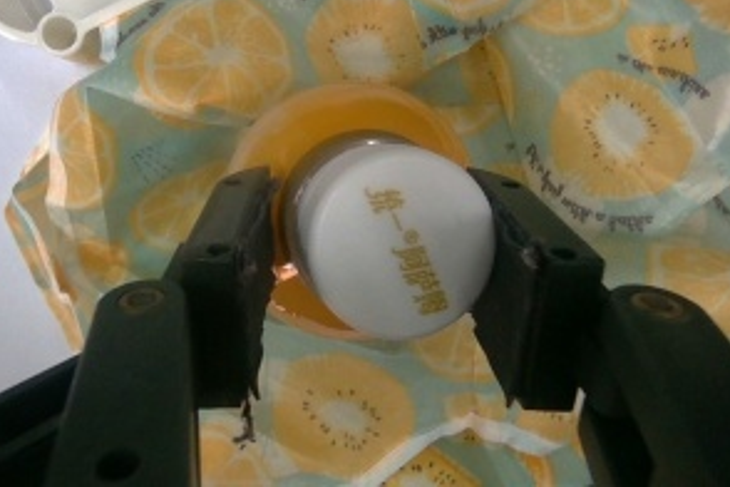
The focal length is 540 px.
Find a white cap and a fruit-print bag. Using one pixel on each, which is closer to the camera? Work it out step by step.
White cap: pixel (396, 232), depth ~ 8.6 cm
Fruit-print bag: pixel (589, 21), depth ~ 19.7 cm
Comparison: 8.6 < 19.7
Closer: white cap
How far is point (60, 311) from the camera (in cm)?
23.3
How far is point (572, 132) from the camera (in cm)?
19.1
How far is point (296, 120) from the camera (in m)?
0.125
